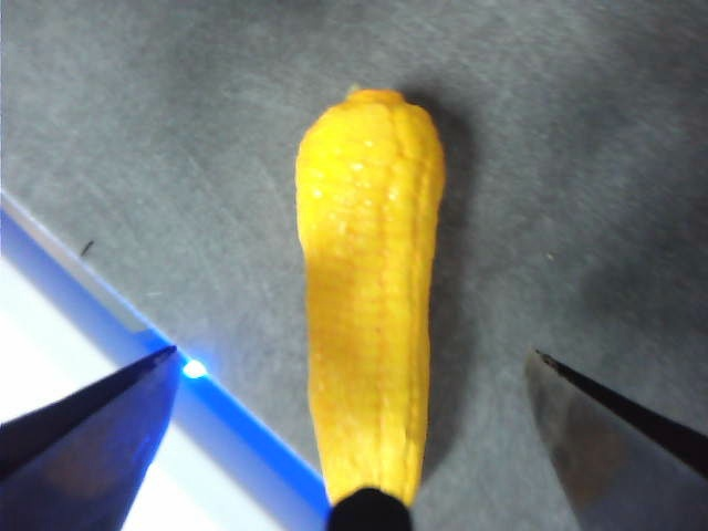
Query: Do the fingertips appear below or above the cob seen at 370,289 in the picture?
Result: below
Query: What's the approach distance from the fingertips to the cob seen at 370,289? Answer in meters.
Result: 0.018
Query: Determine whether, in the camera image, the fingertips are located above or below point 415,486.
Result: above
